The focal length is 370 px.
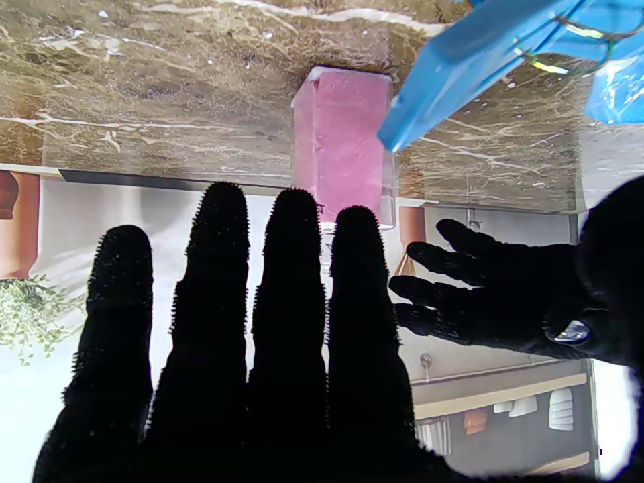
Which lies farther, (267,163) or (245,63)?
(267,163)

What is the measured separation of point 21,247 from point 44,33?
0.44 metres

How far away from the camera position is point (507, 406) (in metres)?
0.87

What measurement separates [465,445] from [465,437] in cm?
1.7

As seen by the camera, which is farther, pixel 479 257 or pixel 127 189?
pixel 127 189

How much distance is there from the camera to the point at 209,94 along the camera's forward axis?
26.6cm

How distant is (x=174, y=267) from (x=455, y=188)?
484 millimetres

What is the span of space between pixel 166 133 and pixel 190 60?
140 millimetres

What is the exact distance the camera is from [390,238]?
80.8 cm

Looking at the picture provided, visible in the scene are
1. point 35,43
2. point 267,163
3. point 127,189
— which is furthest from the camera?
point 127,189

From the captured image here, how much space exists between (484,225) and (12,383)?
93.0 cm

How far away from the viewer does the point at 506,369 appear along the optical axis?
880 mm

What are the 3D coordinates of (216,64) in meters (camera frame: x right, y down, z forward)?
(-0.068, -0.113, 0.227)

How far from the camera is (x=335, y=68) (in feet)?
0.78

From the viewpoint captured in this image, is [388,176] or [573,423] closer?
[388,176]

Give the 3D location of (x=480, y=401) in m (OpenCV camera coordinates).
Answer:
(0.341, 0.348, 0.837)

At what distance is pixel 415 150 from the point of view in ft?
1.34

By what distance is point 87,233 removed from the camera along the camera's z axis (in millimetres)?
540

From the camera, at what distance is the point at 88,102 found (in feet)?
0.89

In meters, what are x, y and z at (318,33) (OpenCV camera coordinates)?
(-0.003, -0.114, 0.202)

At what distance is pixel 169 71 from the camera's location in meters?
0.23

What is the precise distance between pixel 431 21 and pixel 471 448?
87.3cm

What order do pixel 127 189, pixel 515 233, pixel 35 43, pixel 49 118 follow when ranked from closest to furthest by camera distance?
pixel 35 43 → pixel 49 118 → pixel 127 189 → pixel 515 233
